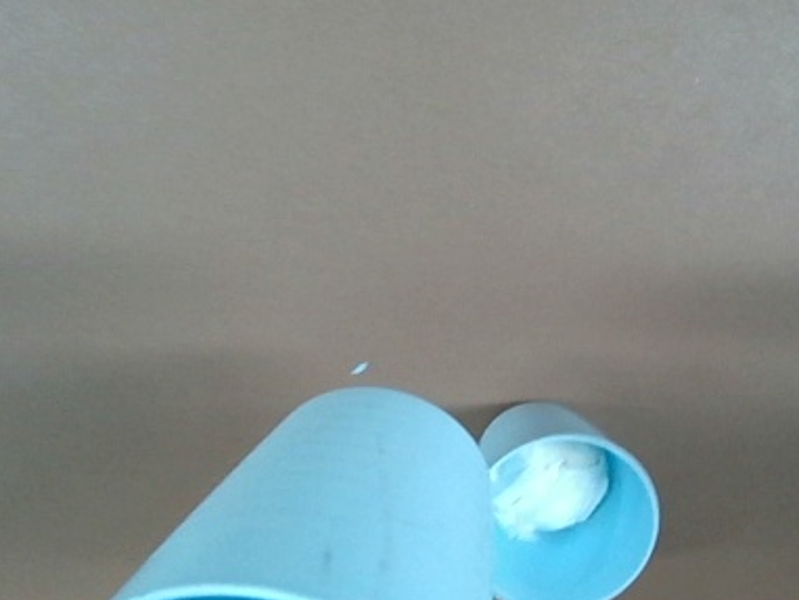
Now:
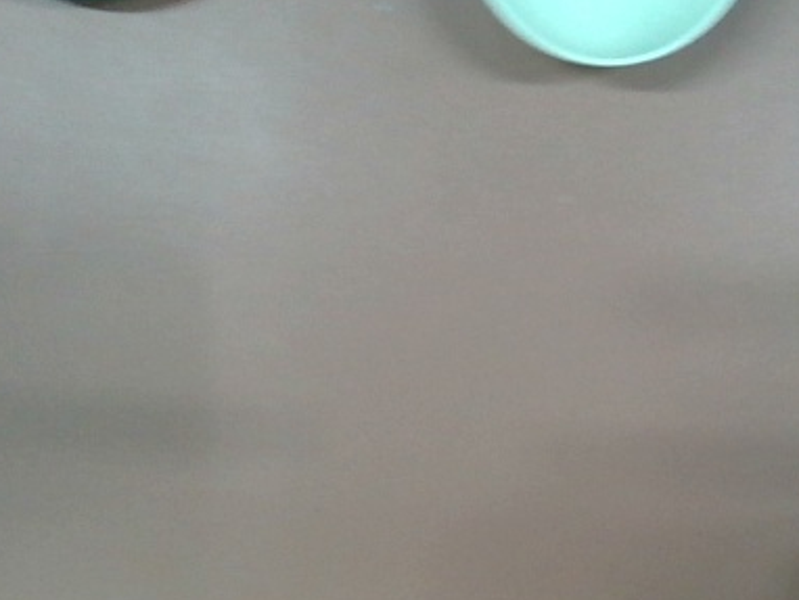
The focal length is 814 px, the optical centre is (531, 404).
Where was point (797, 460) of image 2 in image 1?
[275, 330]
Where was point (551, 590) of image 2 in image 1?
out of view
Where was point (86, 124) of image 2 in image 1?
out of view
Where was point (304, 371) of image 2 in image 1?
out of view
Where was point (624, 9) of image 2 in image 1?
out of view
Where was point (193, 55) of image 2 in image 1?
out of view
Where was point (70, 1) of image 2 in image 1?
out of view
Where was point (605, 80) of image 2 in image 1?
out of view
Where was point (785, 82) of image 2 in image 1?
out of view
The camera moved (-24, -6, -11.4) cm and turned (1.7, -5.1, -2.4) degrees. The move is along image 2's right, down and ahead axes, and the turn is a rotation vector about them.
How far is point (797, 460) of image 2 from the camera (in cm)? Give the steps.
Match in image 1: (275, 330)
Lens distortion: small
With the camera's turn undone = (275, 330) rotated by (-1.7, 5.1, 2.4) degrees = (356, 347)
Parallax in x = 356 - 797 = -441 px
Pixels from centre = 356 - 531 = -175 px
Depth = (focal length × move right - pixels from centre × move ahead) / parallax = (814 × (-24) - (-175) × (-11.4)) / (-441) = (-19536 - 1995) / (-441) = -21531 / (-441) = 48.8 cm
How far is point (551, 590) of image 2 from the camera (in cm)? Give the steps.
Match in image 1: out of view, so can't triangulate
Estimated depth ≈ 50.3 cm
